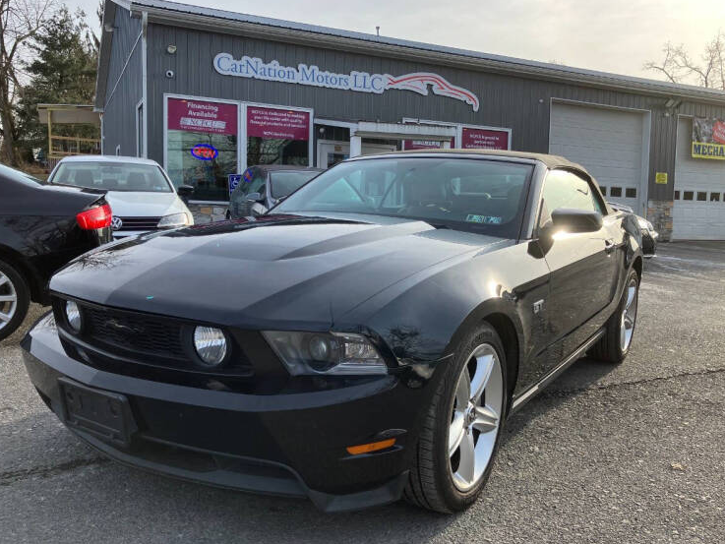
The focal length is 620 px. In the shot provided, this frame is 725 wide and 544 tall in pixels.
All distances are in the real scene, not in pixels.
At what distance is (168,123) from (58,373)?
10.5m

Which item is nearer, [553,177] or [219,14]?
[553,177]

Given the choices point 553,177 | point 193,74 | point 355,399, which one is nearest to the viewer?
point 355,399

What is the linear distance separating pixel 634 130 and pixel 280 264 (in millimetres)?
18033

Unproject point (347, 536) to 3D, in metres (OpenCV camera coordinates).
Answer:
(-0.05, 0.93, 2.18)

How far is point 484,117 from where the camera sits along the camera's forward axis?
49.9ft

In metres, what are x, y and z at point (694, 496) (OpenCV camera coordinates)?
(1.37, 0.92, 2.56)

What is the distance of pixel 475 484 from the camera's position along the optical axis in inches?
94.1

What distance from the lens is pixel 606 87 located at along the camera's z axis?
55.1 ft

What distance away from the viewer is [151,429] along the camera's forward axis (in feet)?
6.44

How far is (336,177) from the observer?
3812mm

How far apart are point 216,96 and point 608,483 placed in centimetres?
1131

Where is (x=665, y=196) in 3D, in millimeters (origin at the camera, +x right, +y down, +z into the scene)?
(8852, -2212, 18147)

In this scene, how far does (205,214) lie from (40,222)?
795cm

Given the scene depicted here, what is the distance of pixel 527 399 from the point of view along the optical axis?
2.89m

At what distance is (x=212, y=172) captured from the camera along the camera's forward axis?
1249 centimetres

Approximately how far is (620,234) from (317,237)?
2640 millimetres

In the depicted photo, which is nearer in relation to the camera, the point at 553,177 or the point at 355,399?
the point at 355,399

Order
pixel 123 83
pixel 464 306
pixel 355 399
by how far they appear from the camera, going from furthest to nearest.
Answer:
pixel 123 83, pixel 464 306, pixel 355 399

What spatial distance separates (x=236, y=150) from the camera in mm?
12642

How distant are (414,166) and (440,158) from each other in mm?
154

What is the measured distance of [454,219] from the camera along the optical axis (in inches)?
122

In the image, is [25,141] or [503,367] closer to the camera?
[503,367]
